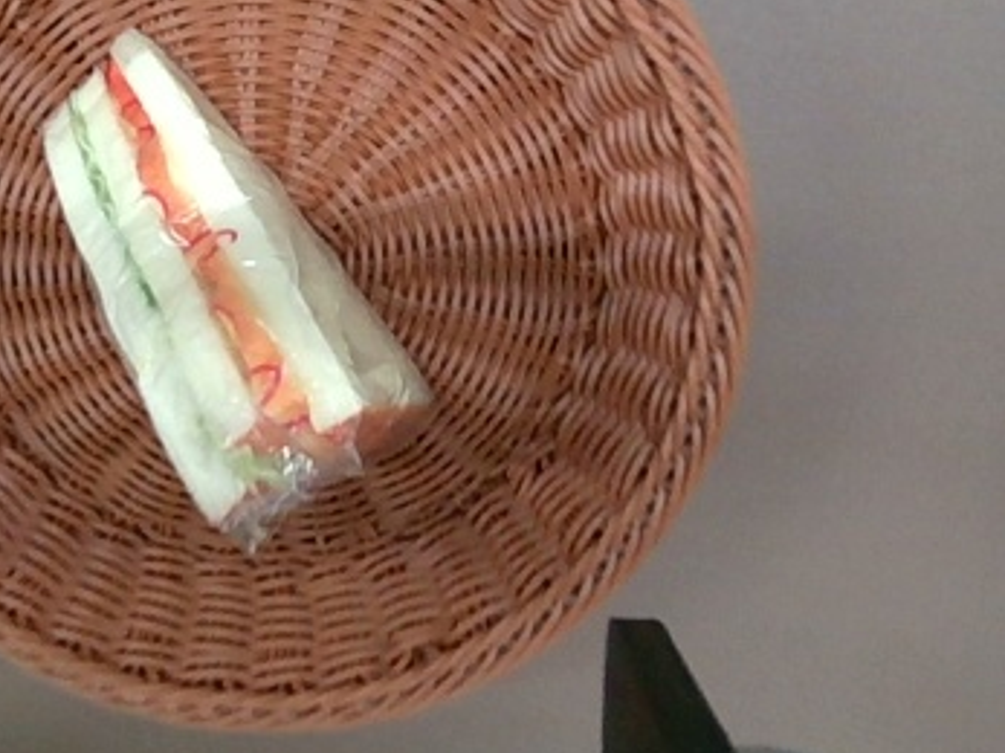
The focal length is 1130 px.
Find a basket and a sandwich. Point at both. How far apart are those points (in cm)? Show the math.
Basket: at (464, 70), depth ≈ 35.6 cm
Sandwich: at (273, 377), depth ≈ 26.6 cm
Difference across the image ≈ 10.4 cm
Depth difference = 35.6 − 26.6 = 9.0 cm
Straight-line distance = √(difference across the image² + depth difference²) = √(10.4² + 9.0²) = 13.8 cm
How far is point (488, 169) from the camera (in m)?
0.36
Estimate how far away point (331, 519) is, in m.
0.39
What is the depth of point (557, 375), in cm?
37.7
